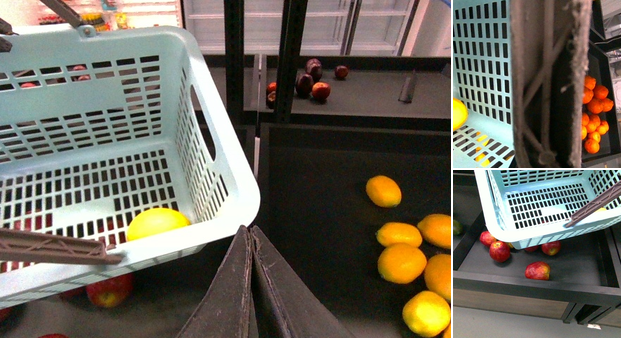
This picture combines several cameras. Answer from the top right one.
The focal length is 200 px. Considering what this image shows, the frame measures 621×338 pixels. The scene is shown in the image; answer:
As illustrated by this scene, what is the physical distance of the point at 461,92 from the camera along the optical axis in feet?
1.096

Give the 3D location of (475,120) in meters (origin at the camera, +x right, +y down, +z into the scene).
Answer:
(-0.107, 0.064, 0.330)

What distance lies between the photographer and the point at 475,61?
0.298m

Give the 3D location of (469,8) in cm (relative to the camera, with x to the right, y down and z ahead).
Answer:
(-9.5, -10.8, 27.6)

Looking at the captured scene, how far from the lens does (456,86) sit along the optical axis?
1.096 ft

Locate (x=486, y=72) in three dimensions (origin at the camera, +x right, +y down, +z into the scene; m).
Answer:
(-0.076, -0.017, 0.291)

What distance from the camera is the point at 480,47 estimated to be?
286mm

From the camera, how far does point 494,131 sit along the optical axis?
29.4 centimetres

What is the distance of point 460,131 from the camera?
1.007ft

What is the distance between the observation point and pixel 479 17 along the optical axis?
27.2cm

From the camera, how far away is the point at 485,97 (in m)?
0.308

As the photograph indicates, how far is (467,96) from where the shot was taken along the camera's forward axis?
329 mm
